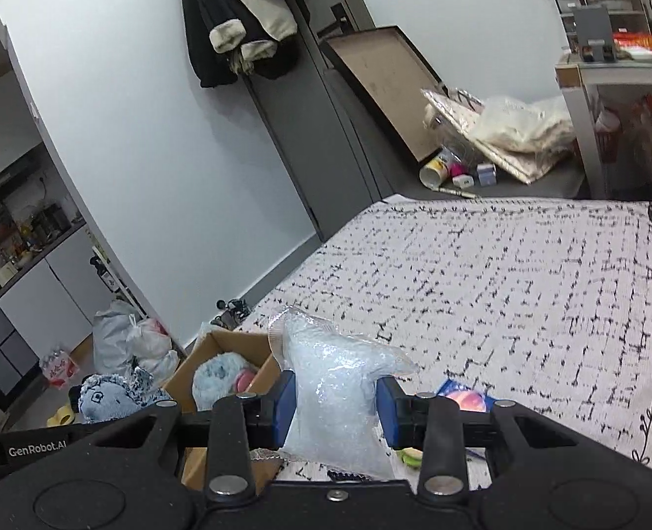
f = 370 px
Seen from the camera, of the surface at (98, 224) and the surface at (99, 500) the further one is the surface at (98, 224).
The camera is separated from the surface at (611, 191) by 0.6 meters.
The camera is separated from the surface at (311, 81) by 1.4 meters.
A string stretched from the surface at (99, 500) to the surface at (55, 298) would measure 2.7 meters.
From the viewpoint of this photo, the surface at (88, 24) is 1.0 meters away.
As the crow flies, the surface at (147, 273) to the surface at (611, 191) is 1.6 meters.
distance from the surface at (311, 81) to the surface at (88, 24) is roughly 1.0 meters
